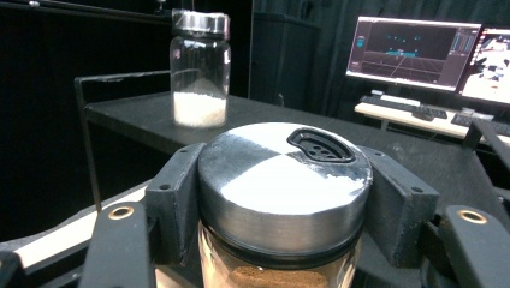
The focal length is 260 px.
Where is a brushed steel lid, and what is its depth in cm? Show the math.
Pixel: (285, 174)
Endpoints: (200, 184), (366, 194)
Apparent size = sqrt((366 - 200)^2 + (194 - 184)^2) = 166 px
Actual size: about 4.9 cm
Depth = focal length * actual size / apparent size = 260 * 4.9 / 166 = 7.7 cm
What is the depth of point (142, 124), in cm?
27.0
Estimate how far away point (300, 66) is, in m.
1.85
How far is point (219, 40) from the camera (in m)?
0.25
